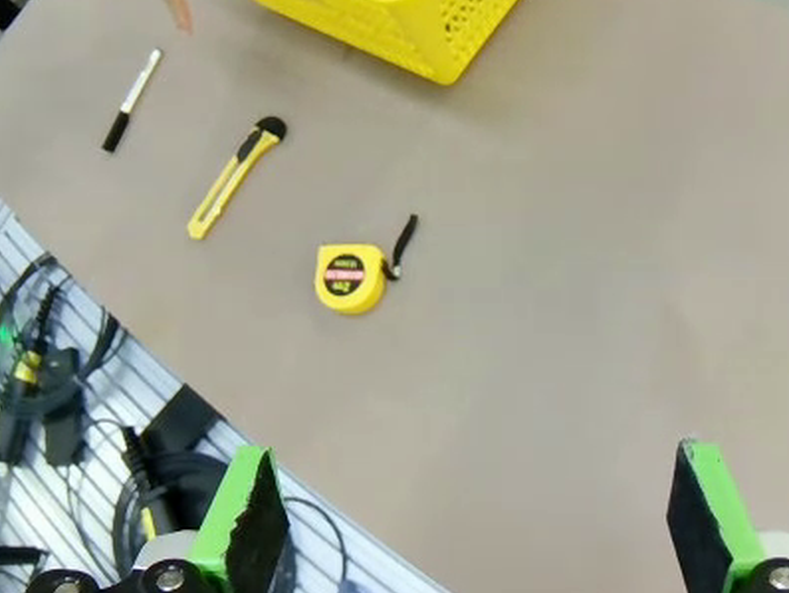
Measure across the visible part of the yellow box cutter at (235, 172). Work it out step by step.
Physical span: about 14.4 cm
Edge pixels: (188, 232), (278, 119)
Span in pixels = sqrt((278 - 188)^2 + (232 - 119)^2) = 144 px
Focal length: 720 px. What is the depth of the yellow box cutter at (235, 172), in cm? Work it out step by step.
Distance from the camera = focal length * physical span / span in pixels = 720 * 14.4 / 144 = 72.0 cm
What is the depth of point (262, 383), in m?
0.609
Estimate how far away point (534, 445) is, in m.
0.542
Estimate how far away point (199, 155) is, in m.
0.717
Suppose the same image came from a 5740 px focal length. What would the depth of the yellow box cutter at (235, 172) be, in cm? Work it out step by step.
Distance from the camera = focal length * physical span / span in pixels = 5740 * 14.4 / 144 = 574.0 cm
